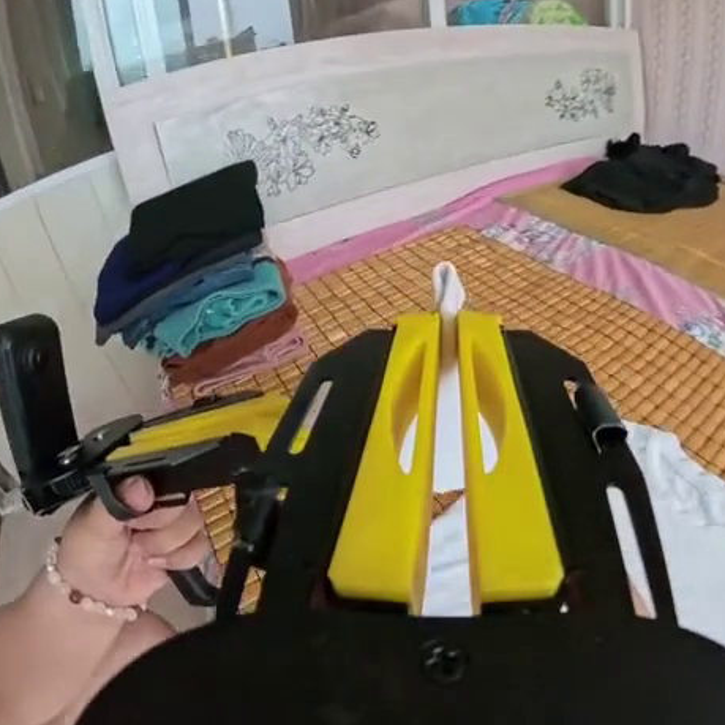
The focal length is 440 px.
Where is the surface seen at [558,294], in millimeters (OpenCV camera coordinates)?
(423, -144, 885)

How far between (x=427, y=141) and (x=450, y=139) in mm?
87

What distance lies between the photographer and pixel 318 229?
1221 millimetres

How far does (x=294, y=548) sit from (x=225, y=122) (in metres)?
1.171

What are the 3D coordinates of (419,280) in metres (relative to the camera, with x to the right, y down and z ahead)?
(0.133, -0.194, 1.029)

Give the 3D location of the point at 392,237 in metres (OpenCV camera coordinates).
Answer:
(0.080, -0.355, 1.229)

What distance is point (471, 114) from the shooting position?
1.216 metres

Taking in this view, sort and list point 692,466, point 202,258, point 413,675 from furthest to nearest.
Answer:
point 202,258, point 692,466, point 413,675

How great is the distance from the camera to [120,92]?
87.8 centimetres

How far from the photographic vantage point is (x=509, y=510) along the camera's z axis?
68 millimetres

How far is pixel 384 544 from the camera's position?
2.63 inches

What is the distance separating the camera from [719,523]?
438mm

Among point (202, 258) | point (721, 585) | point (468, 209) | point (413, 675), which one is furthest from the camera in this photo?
point (468, 209)

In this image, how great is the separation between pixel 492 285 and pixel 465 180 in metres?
0.548

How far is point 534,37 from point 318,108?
806 mm

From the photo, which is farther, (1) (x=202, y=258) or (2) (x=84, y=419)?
(2) (x=84, y=419)

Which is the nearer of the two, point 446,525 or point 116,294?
point 446,525

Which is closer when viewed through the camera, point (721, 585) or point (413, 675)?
point (413, 675)

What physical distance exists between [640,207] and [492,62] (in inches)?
26.35

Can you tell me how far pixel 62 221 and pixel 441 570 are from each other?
49.42 inches

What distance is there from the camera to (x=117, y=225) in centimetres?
112.0

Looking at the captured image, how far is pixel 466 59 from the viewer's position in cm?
112.0

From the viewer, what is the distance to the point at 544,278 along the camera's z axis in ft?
3.096
